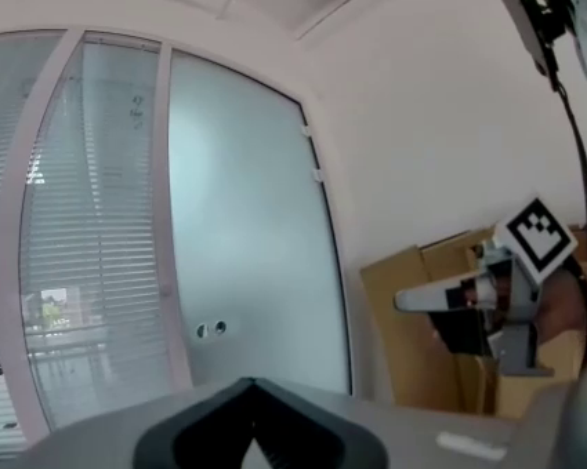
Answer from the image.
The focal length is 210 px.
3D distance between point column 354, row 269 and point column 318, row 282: 0.299 metres.
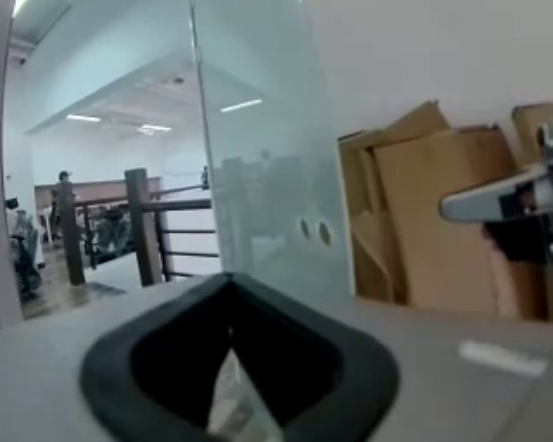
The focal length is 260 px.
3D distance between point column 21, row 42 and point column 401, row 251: 4.159 metres.
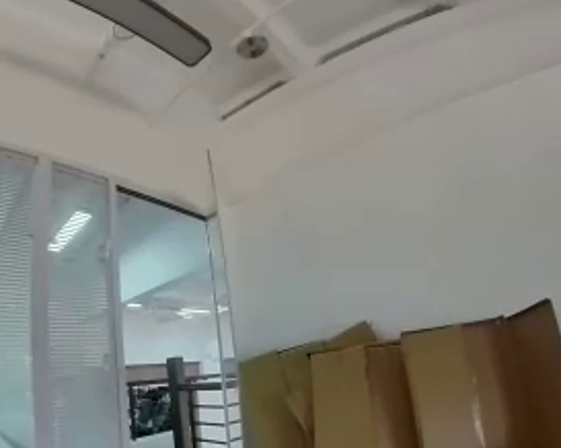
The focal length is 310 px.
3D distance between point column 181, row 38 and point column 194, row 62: 0.164 metres.
